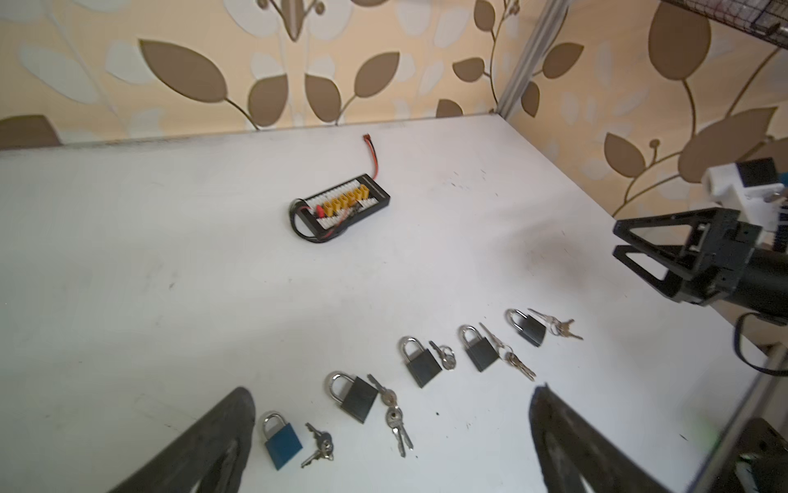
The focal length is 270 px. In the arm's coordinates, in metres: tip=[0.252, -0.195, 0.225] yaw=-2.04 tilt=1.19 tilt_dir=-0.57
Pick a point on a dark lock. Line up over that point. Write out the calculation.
Dark lock: at (422, 367)
Going straight down, the gripper lands at: (337, 467)
Offset right in the image ≈ 0.085 m
Offset up in the image ≈ 0.085 m
Image right, in the arm's axes = (cos(yaw), sin(yaw)) = (cos(-2.04), sin(-2.04)) = (-0.452, -0.892)
Image up, in the arm's axes = (-sin(yaw), cos(yaw)) = (0.892, -0.452)
Move = offset right · image right + offset up · image up = 0.085 · (-0.452, -0.892) + 0.085 · (0.892, -0.452) = (0.037, -0.114) m
Target = tip + move = (0.252, -0.195) + (0.037, -0.114) = (0.289, -0.309) m
Distance to move = √(0.037² + (-0.114)²) = 0.120 m
Lined up before moving (within 0.02 m)? 0.120 ≥ 0.02, so no
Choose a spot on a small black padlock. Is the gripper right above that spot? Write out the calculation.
Small black padlock: at (482, 353)
Going straight down, the gripper lands at: (337, 467)
Offset right in the image ≈ 0.164 m
Offset up in the image ≈ 0.104 m
Image right, in the arm's axes = (cos(yaw), sin(yaw)) = (cos(-2.04), sin(-2.04)) = (-0.452, -0.892)
Image up, in the arm's axes = (-sin(yaw), cos(yaw)) = (0.892, -0.452)
Move = offset right · image right + offset up · image up = 0.164 · (-0.452, -0.892) + 0.104 · (0.892, -0.452) = (0.019, -0.193) m
Target = tip + move = (0.252, -0.195) + (0.019, -0.193) = (0.271, -0.388) m
Distance to move = √(0.019² + (-0.193)²) = 0.194 m
Lined up (within 0.02 m)? 0.194 ≥ 0.02, so no
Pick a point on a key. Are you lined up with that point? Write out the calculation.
Key: at (387, 394)
Going straight down, the gripper lands at: (337, 467)
Offset right in the image ≈ 0.045 m
Offset up in the image ≈ 0.059 m
Image right, in the arm's axes = (cos(yaw), sin(yaw)) = (cos(-2.04), sin(-2.04)) = (-0.452, -0.892)
Image up, in the arm's axes = (-sin(yaw), cos(yaw)) = (0.892, -0.452)
Move = offset right · image right + offset up · image up = 0.045 · (-0.452, -0.892) + 0.059 · (0.892, -0.452) = (0.032, -0.067) m
Target = tip + move = (0.252, -0.195) + (0.032, -0.067) = (0.284, -0.262) m
Distance to move = √(0.032² + (-0.067)²) = 0.074 m
Lined up (within 0.02 m)? 0.074 ≥ 0.02, so no
